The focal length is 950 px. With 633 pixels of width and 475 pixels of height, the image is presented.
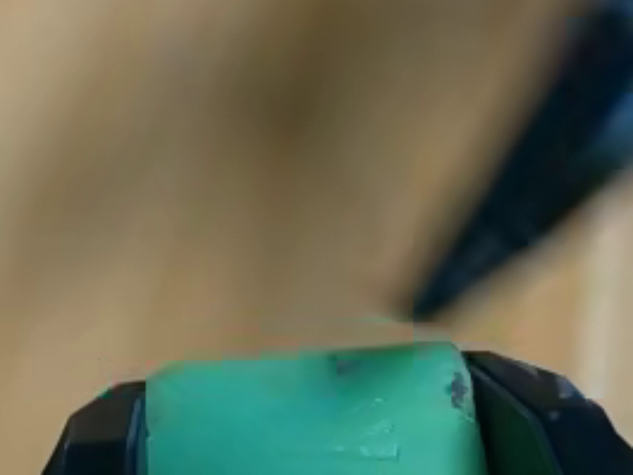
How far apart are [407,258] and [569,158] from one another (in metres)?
0.167

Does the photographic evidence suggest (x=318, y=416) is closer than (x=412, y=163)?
Yes

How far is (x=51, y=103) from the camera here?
0.281m

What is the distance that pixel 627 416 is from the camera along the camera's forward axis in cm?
23.8

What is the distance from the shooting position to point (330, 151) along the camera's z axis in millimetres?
279

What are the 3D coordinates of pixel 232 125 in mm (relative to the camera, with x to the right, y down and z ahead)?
(-25, -32, 281)

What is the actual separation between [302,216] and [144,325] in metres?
0.054

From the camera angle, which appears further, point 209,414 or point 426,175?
point 426,175

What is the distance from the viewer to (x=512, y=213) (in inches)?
3.76

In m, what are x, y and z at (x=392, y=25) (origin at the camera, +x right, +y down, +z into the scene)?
(0.022, -0.065, 0.308)

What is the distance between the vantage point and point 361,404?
0.413 ft

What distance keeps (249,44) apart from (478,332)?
11.7cm

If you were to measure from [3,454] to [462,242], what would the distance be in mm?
160

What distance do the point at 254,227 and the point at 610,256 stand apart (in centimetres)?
9.5

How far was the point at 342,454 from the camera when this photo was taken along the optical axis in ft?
0.399

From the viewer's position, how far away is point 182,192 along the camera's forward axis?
0.267 metres

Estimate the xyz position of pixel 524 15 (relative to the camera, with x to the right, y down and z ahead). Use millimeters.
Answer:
(63, -67, 314)

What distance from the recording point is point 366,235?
0.263m

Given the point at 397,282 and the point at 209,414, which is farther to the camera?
the point at 397,282

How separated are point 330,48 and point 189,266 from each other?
8.8 cm

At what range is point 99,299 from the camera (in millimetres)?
246
